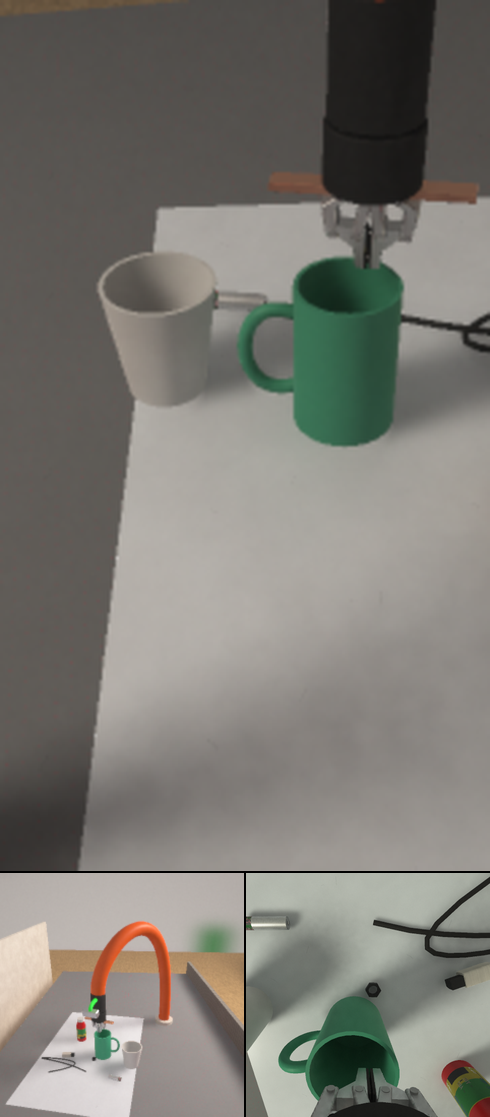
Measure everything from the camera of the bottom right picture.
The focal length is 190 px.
Input: The bottle near [475, 1092] — depth?
Output: about 0.211 m
Input: The battery near [265, 923] — depth?
Output: about 0.200 m
Input: The surface at [465, 886] — depth?
Output: about 0.218 m
Input: The plug near [472, 975] — depth?
Output: about 0.221 m
Input: The mug near [345, 1049] — depth?
Output: about 0.238 m
Input: The nut near [373, 994] — depth?
Output: about 0.232 m
